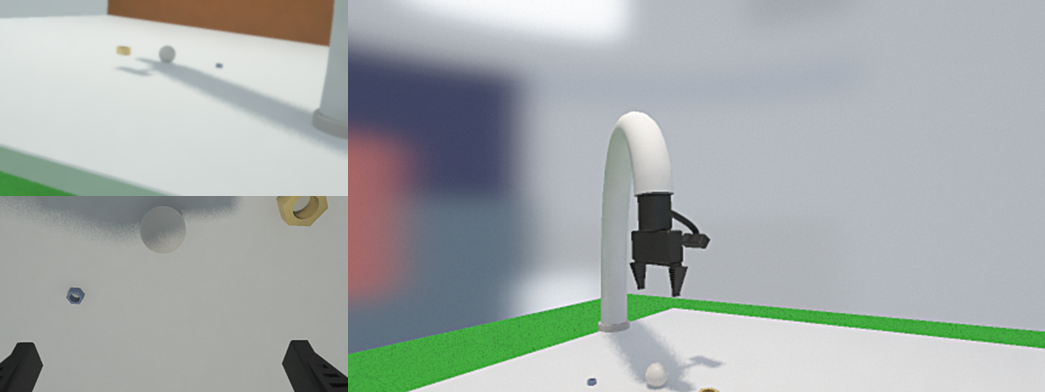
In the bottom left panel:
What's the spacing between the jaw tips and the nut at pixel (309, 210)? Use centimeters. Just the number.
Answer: 20.1
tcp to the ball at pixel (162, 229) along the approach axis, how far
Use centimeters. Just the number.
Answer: 12.8
